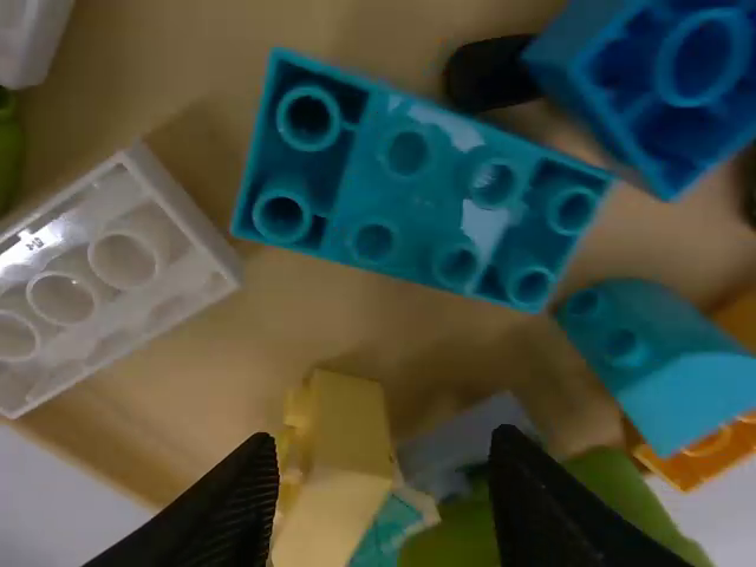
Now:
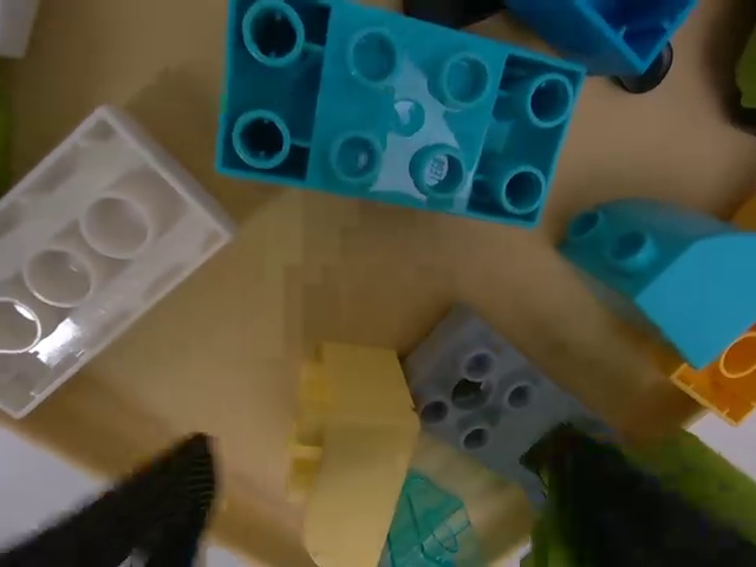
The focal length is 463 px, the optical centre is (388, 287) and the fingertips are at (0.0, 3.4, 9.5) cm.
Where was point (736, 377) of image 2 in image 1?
[697, 456]
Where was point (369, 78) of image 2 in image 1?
[397, 172]
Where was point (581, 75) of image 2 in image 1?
[612, 182]
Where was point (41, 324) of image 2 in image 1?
[40, 338]
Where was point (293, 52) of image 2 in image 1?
[325, 140]
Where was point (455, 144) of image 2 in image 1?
[473, 239]
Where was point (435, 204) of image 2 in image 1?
[445, 287]
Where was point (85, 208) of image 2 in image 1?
[96, 243]
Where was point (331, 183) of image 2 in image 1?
[346, 258]
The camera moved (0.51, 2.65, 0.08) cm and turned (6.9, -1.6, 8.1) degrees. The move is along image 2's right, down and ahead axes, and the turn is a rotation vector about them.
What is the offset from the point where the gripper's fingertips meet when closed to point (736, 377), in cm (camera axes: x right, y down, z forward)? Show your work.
Match in image 1: (697, 456)
Lens distortion: small
With the camera's turn undone = (697, 456) rotated by (-6.9, 1.6, -8.1) degrees = (758, 476)
Disparity in y = 476 - 377 = 99 px
Pixels from centre = 476 - 287 = 189 px
Depth = (focal length * move down - pixels from centre * move ahead) / disparity = (463 * 2.65 - 189 * 0.08) / 99 = (1226.95 - 15.12) / 99 = 1211.83 / 99 = 12.2 cm
Right of the camera = (x - centre x) * depth / focal length = (736 - 388) * 12.2 / 463 = 9.2 cm
Down from the camera = (y - centre y) * depth / focal length = (377 - 287) * 12.2 / 463 = 2.4 cm
Offset = (right, down, depth) - fingertips = (9.2, 2.4, 12.2) - (0.0, 3.4, 9.5) = (9.2, -1.0, 2.7) cm
Would the fingertips close on that exact spot? no
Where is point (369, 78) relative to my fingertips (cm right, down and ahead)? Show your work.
Match in image 1: (397, 172)
Lens distortion: small
With the camera's turn undone = (397, 172) rotated by (-6.9, 1.6, -8.1) degrees = (398, 229)
Disparity in y = 229 - 78 = 151 px
Pixels from centre = 229 - 287 = -58 px
Depth = (focal length * move down - pixels from centre * move ahead) / disparity = (463 * 2.65 - (-58) * 0.08) / 151 = (1226.95 - (-4.64)) / 151 = 1231.59 / 151 = 8.2 cm
Right of the camera = (x - centre x) * depth / focal length = (369 - 388) * 8.2 / 463 = -0.3 cm
Down from the camera = (y - centre y) * depth / focal length = (78 - 287) * 8.2 / 463 = -3.7 cm
Offset = (right, down, depth) - fingertips = (-0.3, -3.7, 8.2) - (0.0, 3.4, 9.5) = (-0.3, -7.1, -1.3) cm
Would the fingertips close on that exact spot? no
